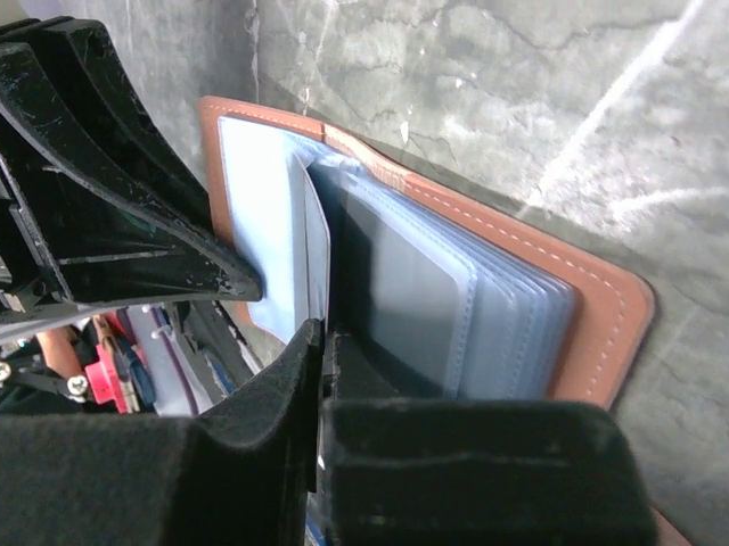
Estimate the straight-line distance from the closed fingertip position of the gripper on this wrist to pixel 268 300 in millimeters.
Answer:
67

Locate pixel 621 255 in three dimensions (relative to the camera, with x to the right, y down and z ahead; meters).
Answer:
(0.043, -0.003, 0.085)

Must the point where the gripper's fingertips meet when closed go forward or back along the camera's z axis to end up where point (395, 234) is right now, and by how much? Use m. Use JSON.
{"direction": "back", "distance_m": 0.028}

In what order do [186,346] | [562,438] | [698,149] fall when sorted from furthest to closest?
[186,346] → [698,149] → [562,438]

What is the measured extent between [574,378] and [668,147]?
0.148 feet

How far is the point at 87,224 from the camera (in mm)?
192

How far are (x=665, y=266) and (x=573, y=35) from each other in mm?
40

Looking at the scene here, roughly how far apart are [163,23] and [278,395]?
24.0 cm

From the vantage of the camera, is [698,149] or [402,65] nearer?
[698,149]

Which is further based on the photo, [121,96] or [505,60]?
[121,96]

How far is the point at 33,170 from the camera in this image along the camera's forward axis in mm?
171

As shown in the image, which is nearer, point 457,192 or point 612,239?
point 612,239

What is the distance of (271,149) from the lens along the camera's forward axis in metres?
0.164

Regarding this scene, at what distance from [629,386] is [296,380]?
0.061 m

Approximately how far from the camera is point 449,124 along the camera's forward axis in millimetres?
108

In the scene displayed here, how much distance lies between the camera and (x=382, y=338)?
0.138m

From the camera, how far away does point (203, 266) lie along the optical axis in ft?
0.647

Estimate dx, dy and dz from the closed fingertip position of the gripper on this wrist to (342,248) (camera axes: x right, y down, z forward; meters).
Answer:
(0.004, -0.025, -0.004)

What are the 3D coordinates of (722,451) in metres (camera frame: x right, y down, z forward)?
(0.057, 0.028, 0.080)

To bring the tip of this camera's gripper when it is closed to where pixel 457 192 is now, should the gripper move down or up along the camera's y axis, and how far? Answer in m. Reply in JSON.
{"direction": "up", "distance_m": 0.036}

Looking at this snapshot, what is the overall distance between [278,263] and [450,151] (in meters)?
0.096

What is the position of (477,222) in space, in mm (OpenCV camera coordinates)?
(24, -11, 107)

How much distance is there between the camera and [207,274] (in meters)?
0.199

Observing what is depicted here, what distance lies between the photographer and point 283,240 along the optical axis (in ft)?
0.587

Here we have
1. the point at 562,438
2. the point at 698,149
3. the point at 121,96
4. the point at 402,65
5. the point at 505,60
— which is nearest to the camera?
the point at 562,438

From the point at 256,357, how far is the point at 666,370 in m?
0.226

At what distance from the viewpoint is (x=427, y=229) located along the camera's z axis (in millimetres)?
112
